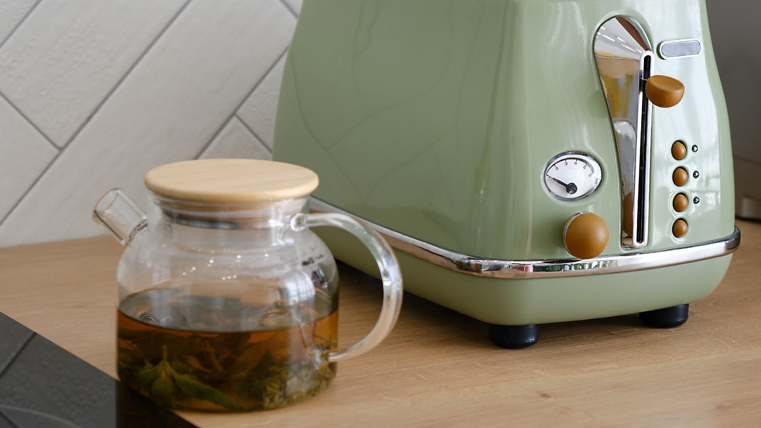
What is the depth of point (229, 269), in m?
1.398
